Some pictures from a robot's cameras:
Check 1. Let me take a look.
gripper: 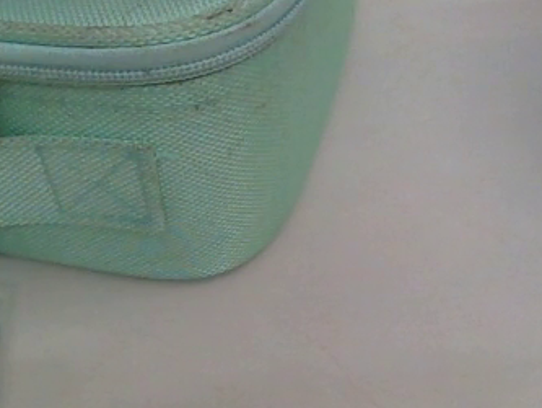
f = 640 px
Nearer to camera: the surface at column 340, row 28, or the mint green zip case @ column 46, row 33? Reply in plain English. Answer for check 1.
The mint green zip case @ column 46, row 33 is nearer the lens.
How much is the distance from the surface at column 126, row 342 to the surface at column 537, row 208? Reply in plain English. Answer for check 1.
Roughly 14.6 centimeters.
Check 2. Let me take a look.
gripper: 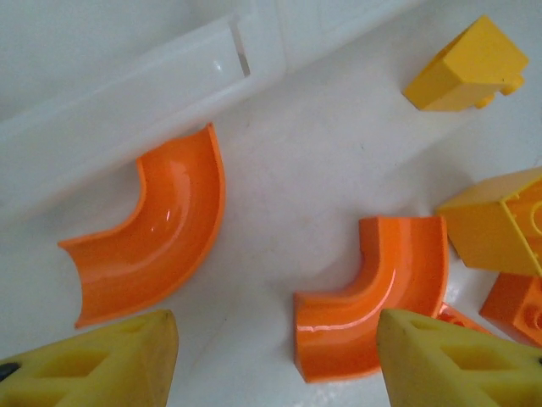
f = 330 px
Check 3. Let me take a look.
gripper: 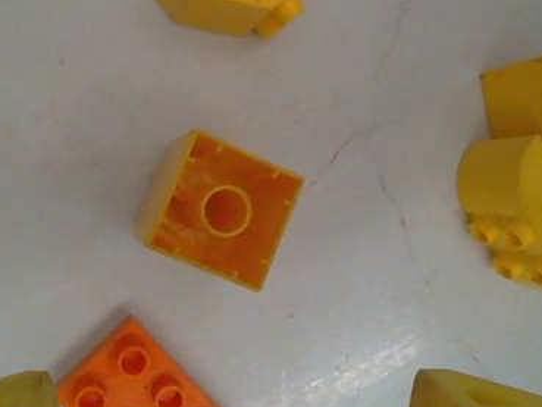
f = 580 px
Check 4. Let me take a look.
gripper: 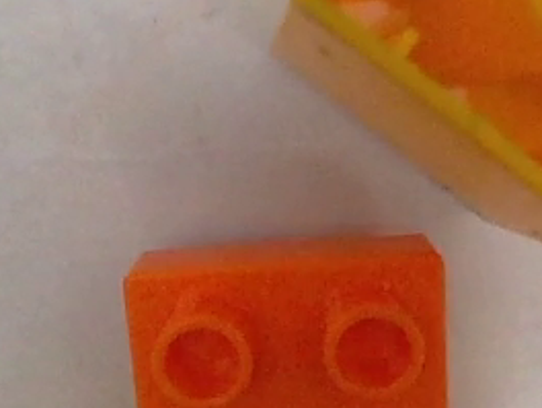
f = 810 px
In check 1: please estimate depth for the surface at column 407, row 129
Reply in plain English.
Approximately 25.6 centimeters.
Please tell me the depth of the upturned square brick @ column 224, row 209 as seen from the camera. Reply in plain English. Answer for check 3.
The camera is 14.8 centimeters from the upturned square brick @ column 224, row 209.
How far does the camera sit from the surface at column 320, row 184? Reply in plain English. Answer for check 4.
I'd say 9.4 centimeters.
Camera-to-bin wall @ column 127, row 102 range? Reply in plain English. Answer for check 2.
Depth: 10.2 centimeters.
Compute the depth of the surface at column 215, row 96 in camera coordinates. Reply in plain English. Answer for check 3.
About 18.5 centimeters.
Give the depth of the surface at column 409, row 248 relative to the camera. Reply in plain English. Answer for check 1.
I'd estimate 21.3 centimeters.
